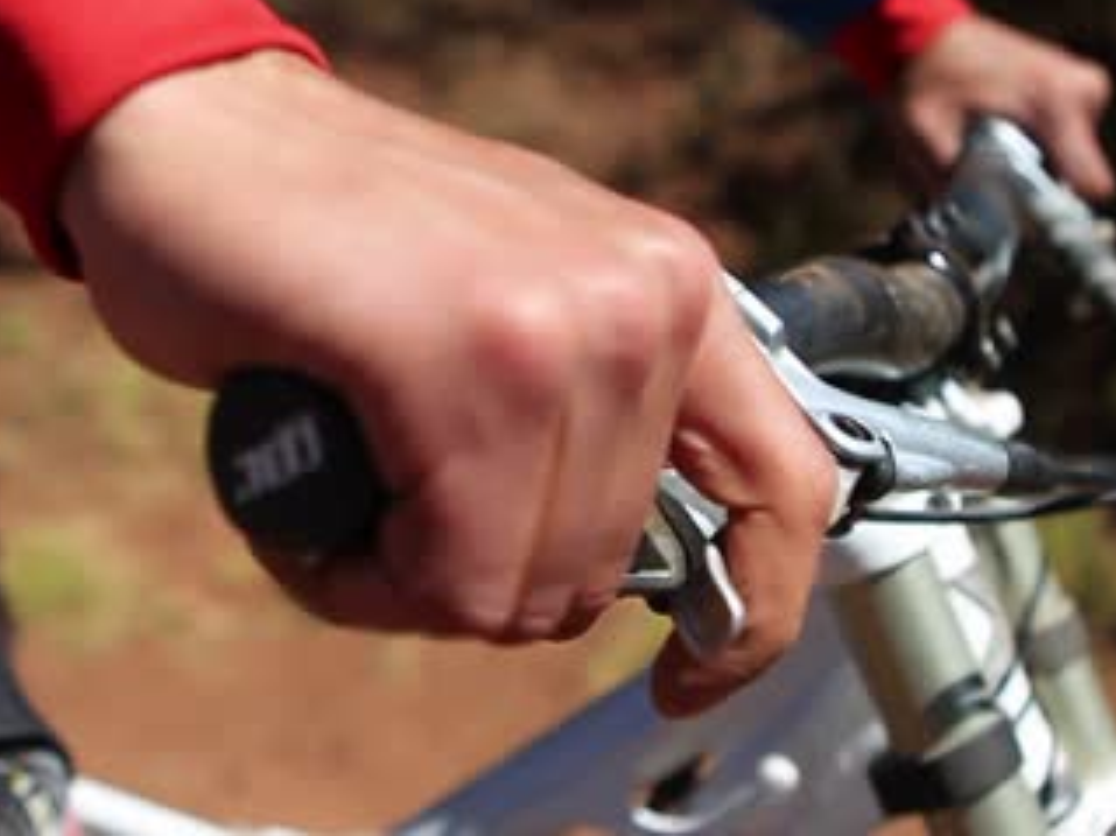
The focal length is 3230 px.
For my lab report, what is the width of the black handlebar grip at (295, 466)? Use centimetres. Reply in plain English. It's about 3 cm across.
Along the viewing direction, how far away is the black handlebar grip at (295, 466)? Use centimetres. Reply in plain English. 58 cm from the camera.
